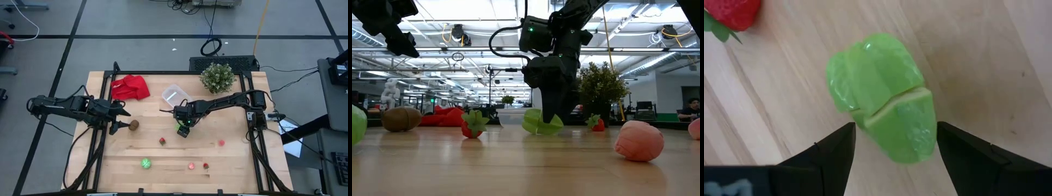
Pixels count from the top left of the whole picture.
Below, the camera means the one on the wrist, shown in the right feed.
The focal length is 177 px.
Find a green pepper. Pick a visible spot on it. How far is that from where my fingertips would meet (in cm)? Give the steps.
Where the fingertips would meet: pixel (895, 129), depth: about 10.9 cm
Green pepper: pixel (880, 95), depth: about 8.4 cm
Forward = object depth - fingertip depth = 8.4 - 10.9 = -2.5 cm
Right of the fingertips: about -0.9 cm
Down from the fingertips: about -2.0 cm
Total distance = sqrt(forward^2 + right^2 + down^2) = sqrt((-2.5)^2 + (-0.9)^2 + (-2.0)^2) = 3.3 cm
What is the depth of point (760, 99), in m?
0.154
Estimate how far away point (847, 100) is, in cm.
8.9
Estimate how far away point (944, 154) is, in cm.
9.4
